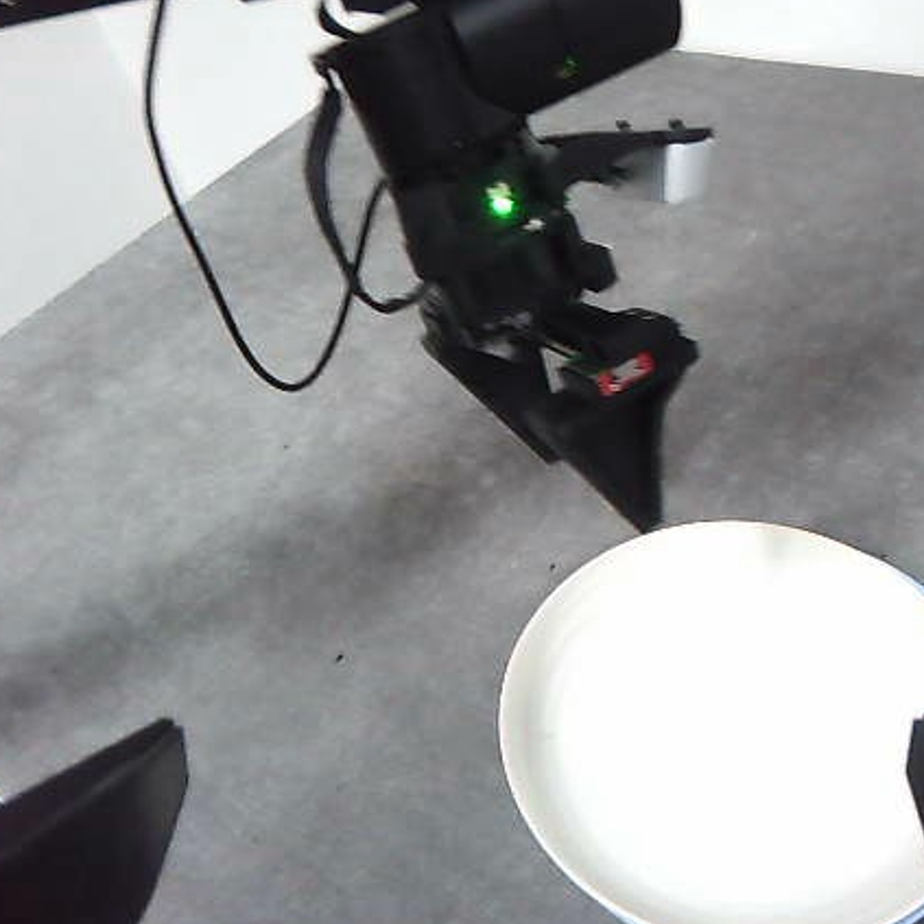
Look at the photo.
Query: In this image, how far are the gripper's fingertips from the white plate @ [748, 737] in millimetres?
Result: 328 mm
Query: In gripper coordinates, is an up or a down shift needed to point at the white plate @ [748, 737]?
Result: down
